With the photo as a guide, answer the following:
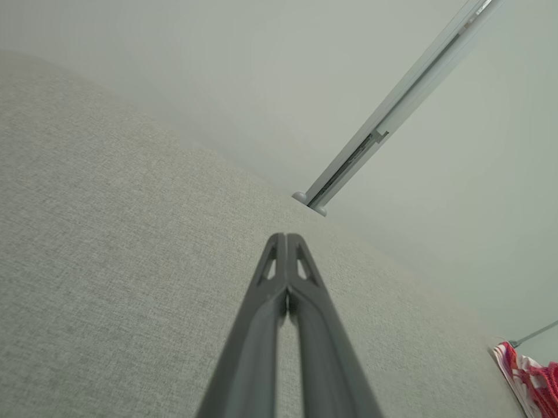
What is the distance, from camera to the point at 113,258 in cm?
21.2

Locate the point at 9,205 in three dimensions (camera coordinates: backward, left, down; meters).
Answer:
(-0.198, 0.185, -0.003)

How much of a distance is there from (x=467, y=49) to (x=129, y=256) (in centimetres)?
75.1

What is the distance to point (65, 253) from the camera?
19.5 centimetres

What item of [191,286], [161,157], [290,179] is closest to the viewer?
[191,286]

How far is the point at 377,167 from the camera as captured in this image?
2.495ft

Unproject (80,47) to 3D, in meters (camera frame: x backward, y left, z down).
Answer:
(-0.669, 0.452, -0.368)

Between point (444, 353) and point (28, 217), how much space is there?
471mm

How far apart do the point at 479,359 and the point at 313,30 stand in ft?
2.276

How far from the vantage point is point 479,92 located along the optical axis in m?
0.639

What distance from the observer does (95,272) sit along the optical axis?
197 millimetres

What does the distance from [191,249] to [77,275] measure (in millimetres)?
88

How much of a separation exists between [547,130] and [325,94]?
555mm

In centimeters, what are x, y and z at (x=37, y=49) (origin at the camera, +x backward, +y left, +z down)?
(-67.2, 55.7, -37.0)

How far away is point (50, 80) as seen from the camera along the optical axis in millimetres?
346

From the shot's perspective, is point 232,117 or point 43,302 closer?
point 43,302

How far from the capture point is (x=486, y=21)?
0.572 metres

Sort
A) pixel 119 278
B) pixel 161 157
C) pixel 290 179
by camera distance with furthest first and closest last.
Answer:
pixel 290 179 → pixel 161 157 → pixel 119 278

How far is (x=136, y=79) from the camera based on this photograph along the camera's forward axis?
0.698 m

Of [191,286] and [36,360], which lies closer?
[36,360]

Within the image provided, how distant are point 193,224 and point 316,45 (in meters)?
0.535

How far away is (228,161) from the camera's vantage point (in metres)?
0.444
